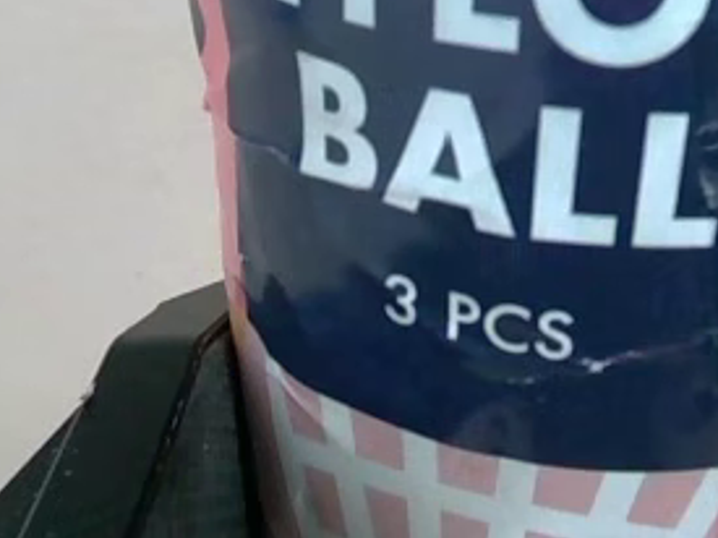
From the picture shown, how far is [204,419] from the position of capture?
7.6 cm

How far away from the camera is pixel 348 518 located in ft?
0.236

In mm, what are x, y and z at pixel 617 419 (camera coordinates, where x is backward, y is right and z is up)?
(-59, 15, -9)

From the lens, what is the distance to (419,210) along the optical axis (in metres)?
0.058

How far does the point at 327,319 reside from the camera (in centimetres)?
6.5

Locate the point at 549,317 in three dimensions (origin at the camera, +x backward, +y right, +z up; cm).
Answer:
(-5.7, 1.1, -0.3)

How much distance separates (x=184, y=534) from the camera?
0.231 ft

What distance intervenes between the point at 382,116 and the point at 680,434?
0.026 meters

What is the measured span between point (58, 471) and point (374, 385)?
0.85 inches

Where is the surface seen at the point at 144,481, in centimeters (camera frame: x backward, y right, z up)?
(-6.7, -1.3, -1.3)

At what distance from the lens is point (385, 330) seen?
0.204ft

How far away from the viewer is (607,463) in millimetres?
61

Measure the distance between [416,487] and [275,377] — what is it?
13 millimetres

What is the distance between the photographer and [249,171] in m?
0.065

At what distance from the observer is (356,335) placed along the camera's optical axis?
0.208 ft
